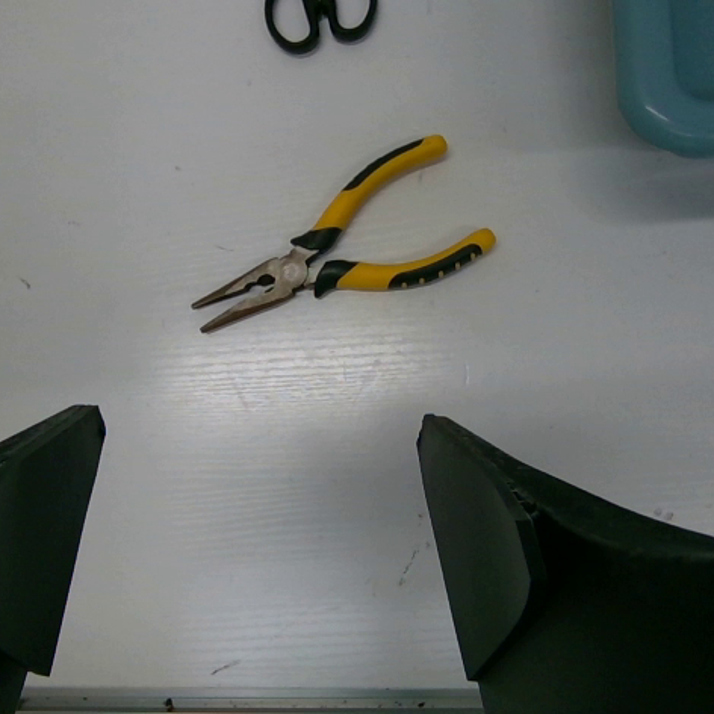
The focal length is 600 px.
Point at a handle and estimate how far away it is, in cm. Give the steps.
Position in the image: (338, 274)
Edge pixels: (314, 286), (490, 248)
Span in pixels = sqrt((490 - 314)^2 + (286 - 248)^2) = 180 px
Physical span ≈ 9.2 cm
Depth = focal length * physical span / span in pixels = 600 * 9.2 / 180 = 30.7 cm
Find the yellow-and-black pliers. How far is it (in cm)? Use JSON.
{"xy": [288, 274], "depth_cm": 32.2}
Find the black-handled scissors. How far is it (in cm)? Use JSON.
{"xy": [318, 11], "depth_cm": 33.6}
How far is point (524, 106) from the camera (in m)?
0.315
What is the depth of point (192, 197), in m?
0.346
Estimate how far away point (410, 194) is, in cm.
32.3
